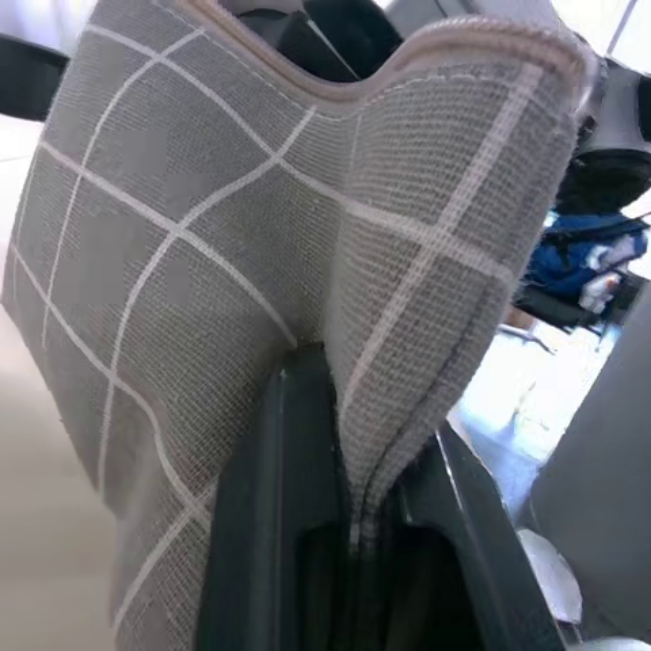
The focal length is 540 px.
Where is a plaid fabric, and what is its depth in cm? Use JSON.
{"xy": [217, 217], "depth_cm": 10.2}
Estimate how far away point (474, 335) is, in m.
0.059
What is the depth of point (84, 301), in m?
0.116
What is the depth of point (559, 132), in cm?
5.9
